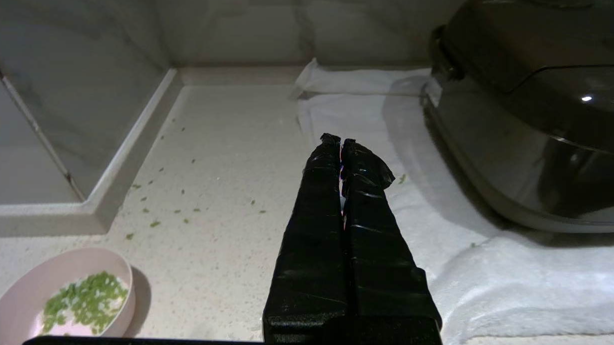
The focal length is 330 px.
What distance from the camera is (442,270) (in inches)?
14.40

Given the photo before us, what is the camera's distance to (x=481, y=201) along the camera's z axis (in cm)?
44.4

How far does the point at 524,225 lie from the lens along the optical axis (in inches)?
14.81

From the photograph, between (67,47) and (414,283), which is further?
(67,47)

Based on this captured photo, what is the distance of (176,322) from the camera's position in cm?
32.8

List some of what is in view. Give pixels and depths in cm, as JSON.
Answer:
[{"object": "rice cooker", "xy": [536, 118], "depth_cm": 31.1}]

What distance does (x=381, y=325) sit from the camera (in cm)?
6.1

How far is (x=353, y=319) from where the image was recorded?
63 mm

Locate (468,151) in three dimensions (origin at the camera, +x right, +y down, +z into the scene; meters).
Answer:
(0.208, -0.027, 0.420)

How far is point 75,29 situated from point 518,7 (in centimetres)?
54.5

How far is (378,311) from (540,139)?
328 mm

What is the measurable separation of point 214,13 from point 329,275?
692 millimetres

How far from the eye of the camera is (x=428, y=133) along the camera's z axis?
0.566 metres

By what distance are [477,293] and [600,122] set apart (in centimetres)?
19.5

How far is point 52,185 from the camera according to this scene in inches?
14.77

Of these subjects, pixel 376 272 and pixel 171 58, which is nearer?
pixel 376 272

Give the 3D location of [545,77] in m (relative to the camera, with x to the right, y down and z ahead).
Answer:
(0.222, -0.089, 0.305)

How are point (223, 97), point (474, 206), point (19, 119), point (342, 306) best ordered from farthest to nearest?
point (223, 97) → point (474, 206) → point (19, 119) → point (342, 306)
